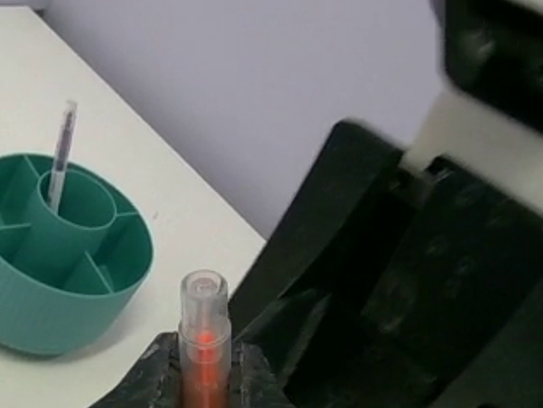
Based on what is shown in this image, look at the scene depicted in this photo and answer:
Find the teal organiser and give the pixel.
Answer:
(31,282)

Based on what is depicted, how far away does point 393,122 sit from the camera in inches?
29.85

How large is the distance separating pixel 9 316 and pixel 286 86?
452 mm

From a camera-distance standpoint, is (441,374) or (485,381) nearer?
(485,381)

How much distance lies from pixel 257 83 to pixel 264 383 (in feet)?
2.40

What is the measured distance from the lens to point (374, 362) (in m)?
0.19

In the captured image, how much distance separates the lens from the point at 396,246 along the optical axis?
0.19 m

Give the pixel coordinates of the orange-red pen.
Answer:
[202,306]

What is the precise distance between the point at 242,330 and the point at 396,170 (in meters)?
0.06

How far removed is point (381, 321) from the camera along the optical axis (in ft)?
0.63

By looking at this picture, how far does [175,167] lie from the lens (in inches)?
32.63

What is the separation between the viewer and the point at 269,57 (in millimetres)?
809

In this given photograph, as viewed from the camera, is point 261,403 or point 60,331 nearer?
point 261,403

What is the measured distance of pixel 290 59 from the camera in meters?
0.80

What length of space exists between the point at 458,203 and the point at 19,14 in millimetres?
833

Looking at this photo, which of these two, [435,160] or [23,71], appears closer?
[435,160]

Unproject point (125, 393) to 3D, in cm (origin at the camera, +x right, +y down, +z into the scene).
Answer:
(-2.3, 3.0, 10.3)

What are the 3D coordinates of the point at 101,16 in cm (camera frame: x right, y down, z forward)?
(-22.4, -24.5, 90.6)

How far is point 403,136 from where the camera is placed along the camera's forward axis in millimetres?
757
